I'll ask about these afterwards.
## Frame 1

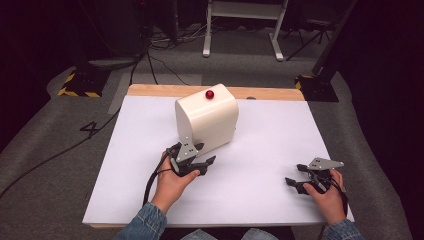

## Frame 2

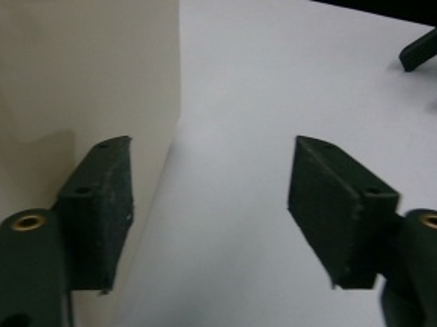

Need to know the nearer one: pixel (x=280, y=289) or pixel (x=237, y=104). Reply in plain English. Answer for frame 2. Of pixel (x=280, y=289) and pixel (x=237, y=104), nearest the camera position is pixel (x=280, y=289).
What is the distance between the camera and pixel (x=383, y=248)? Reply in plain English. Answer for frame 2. Pixel (x=383, y=248) lies at roughly 7.8 centimetres from the camera.
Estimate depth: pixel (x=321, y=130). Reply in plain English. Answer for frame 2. Pixel (x=321, y=130) has a depth from the camera of 28.1 centimetres.
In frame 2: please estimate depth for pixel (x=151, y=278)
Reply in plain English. Pixel (x=151, y=278) is at a depth of 17.7 centimetres.
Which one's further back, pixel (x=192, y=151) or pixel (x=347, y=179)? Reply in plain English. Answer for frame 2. When pixel (x=192, y=151) and pixel (x=347, y=179) are compared by camera distance, the farther is pixel (x=192, y=151).
